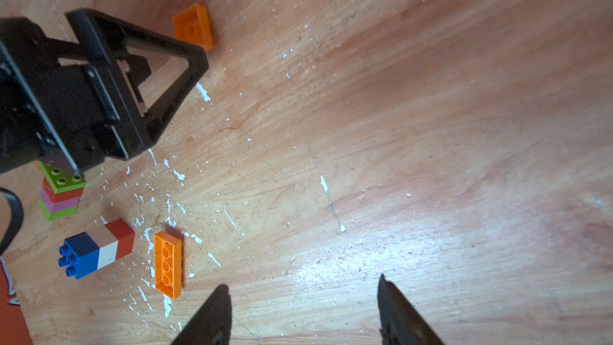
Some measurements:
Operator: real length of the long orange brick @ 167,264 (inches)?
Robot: 2.7 inches
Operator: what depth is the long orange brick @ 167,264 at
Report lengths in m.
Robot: 0.273 meters
